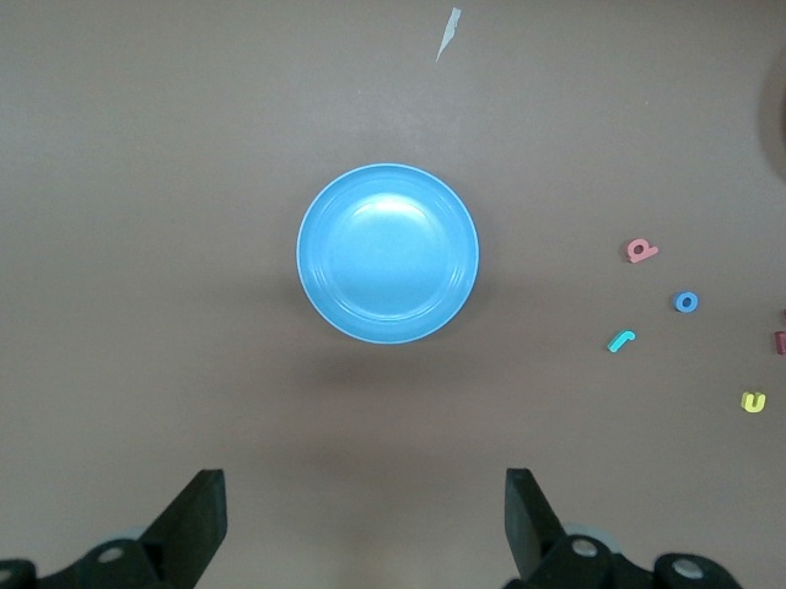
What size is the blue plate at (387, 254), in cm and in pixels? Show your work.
Real size ≈ 20.0 cm
Edges: (296, 254), (479, 254)
Size in pixels = 479 - 296 = 183 px
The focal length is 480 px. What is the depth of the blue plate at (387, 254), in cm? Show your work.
Distance from the camera = focal length · real size / size in pixels = 480 · 20.0 / 183 = 52.5 cm
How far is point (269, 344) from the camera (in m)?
0.57
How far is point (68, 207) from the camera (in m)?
0.53
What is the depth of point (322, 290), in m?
0.54
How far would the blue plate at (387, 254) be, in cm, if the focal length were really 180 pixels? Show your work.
Distance from the camera = focal length · real size / size in pixels = 180 · 20.0 / 183 = 19.7 cm
